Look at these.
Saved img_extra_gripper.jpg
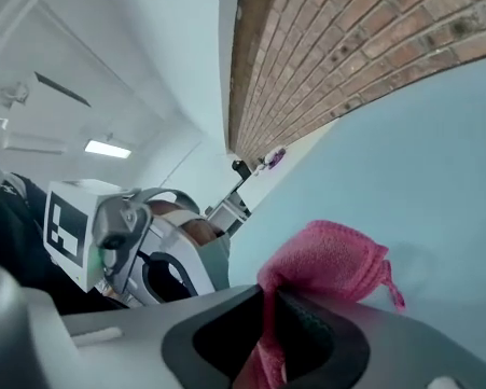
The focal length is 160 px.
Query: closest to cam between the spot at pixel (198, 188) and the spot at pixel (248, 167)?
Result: The spot at pixel (248, 167)
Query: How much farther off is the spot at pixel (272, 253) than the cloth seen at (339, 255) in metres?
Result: Approx. 0.23 meters
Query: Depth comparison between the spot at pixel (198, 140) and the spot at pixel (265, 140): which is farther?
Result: The spot at pixel (198, 140)
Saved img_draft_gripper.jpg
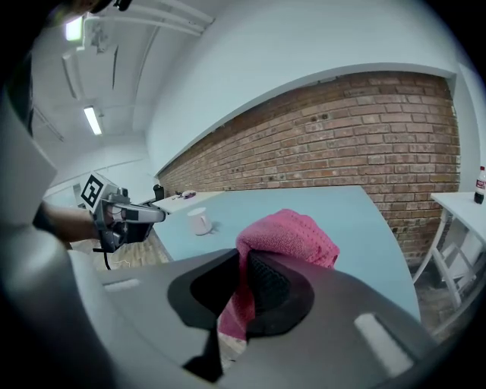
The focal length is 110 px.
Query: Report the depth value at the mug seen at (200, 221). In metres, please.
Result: Approx. 0.42 meters
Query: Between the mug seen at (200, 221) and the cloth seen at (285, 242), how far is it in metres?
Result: Approx. 0.40 meters
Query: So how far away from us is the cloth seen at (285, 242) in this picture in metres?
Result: Approx. 0.09 meters
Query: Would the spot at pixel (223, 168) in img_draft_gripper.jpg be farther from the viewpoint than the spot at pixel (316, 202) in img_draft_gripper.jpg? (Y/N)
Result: Y
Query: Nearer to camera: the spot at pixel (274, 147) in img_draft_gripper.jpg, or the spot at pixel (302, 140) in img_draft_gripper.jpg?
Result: The spot at pixel (302, 140) in img_draft_gripper.jpg
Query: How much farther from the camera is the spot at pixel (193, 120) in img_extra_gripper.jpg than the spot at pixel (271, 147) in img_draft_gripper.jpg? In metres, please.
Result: 2.33 meters
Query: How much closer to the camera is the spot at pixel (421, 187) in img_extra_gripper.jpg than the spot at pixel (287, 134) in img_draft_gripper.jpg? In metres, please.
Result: 0.59 meters
